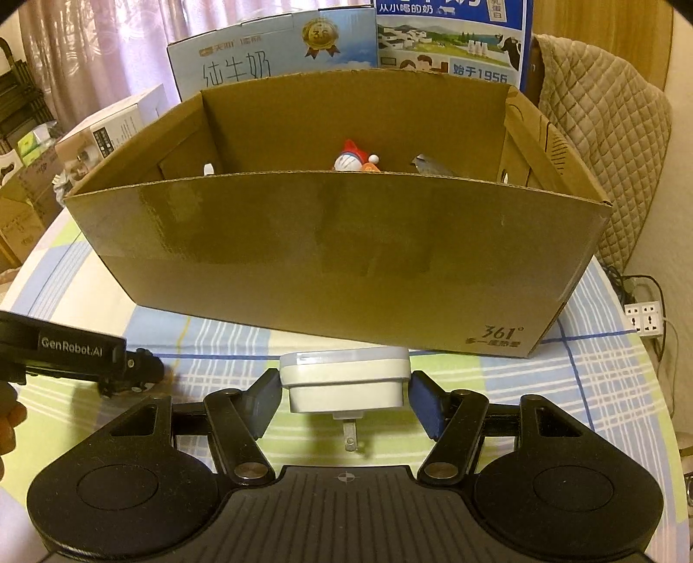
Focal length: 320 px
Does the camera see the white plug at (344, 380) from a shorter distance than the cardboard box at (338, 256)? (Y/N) Y
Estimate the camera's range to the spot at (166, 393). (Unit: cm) 20.5cm
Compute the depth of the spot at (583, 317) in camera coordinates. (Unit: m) 0.214m
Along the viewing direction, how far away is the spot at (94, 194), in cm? 15.0cm
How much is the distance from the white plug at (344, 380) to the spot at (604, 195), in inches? 5.6in
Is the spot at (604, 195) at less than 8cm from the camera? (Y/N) N
